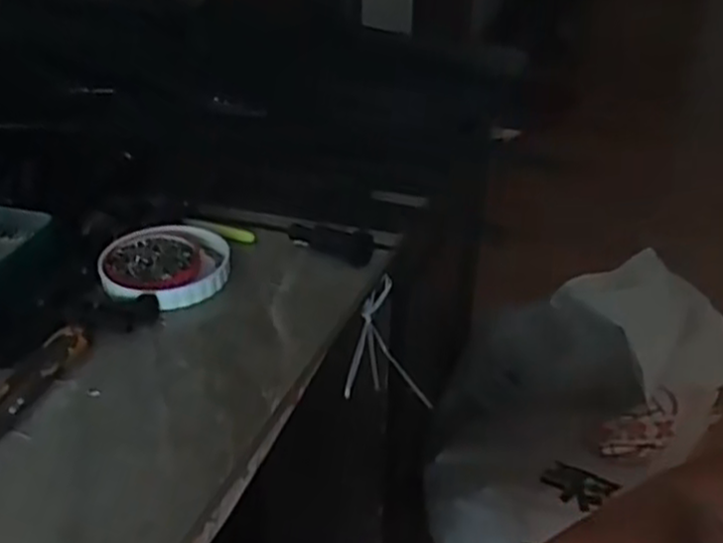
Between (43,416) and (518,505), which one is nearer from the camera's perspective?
(43,416)

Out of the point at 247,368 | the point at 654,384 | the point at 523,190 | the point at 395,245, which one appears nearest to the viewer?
the point at 247,368

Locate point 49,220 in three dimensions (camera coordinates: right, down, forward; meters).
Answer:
(-0.228, -0.037, 0.570)

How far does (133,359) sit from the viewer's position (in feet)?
1.59

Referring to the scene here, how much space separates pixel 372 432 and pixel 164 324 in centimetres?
53.9

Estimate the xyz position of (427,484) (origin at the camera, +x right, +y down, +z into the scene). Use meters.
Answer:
(0.089, 0.289, 1.066)

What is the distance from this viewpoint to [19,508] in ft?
1.25

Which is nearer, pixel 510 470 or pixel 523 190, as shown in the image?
pixel 510 470

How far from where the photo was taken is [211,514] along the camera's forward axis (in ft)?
1.29

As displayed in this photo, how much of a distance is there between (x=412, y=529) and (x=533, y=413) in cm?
24.0

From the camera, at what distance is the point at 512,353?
1149 millimetres

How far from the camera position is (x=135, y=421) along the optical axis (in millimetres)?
439

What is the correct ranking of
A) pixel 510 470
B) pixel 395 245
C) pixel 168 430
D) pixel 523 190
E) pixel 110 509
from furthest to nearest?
pixel 523 190 > pixel 510 470 > pixel 395 245 > pixel 168 430 > pixel 110 509

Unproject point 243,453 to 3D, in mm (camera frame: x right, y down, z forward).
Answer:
(-62, 96, 414)

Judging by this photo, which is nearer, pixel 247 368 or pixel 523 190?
pixel 247 368

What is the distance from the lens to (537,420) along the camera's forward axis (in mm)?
1149

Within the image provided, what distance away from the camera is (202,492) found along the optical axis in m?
0.39

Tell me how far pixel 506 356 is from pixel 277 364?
728mm

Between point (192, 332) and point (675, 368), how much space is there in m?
0.62

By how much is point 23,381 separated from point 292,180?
392mm

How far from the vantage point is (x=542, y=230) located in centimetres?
129.1

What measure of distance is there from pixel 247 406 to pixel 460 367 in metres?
0.76

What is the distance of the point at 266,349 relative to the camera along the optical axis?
1.617ft
